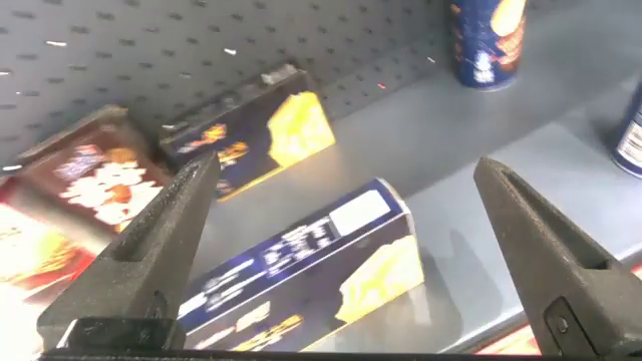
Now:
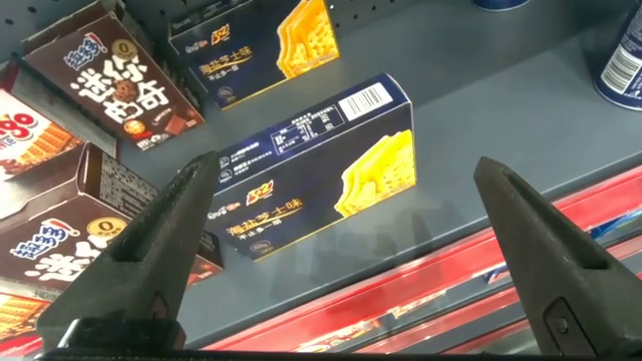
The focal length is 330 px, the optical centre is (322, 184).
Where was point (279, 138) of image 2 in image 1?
[271, 256]
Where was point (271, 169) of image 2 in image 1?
[263, 294]
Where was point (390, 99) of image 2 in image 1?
[387, 209]
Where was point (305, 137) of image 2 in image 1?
[299, 255]
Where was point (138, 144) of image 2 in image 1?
hidden
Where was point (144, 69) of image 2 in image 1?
[143, 172]
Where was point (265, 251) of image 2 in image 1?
out of view
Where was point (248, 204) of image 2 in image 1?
[239, 330]
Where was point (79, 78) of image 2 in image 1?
[74, 187]
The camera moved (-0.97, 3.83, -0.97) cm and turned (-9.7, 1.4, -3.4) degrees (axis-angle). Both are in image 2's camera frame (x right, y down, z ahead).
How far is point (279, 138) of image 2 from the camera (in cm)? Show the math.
In image 1: (271, 256)
Lens distortion: small
Without the rotation = (271, 256) rotated by (9.7, -1.4, 3.4) degrees = (261, 196)
Parallax in y = 196 − 138 = 58 px
Pixels from centre = 196 − 184 = 12 px
Depth = (focal length × move down − pixels from centre × move ahead) ÷ parallax = (330 × 3.83 − 12 × (-0.97)) ÷ 58 = (1263.9 − (-11.64)) ÷ 58 = 1275.54 ÷ 58 = 22.0 cm
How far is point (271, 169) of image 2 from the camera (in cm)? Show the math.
In image 1: (263, 294)
Lens distortion: small
Without the rotation = (263, 294) rotated by (9.7, -1.4, 3.4) degrees = (253, 231)
Parallax in y = 231 − 169 = 62 px
Pixels from centre = 231 − 184 = 47 px
Depth = (focal length × move down − pixels from centre × move ahead) ÷ parallax = (330 × 3.83 − 47 × (-0.97)) ÷ 62 = (1263.9 − (-45.59)) ÷ 62 = 1309.49 ÷ 62 = 21.1 cm
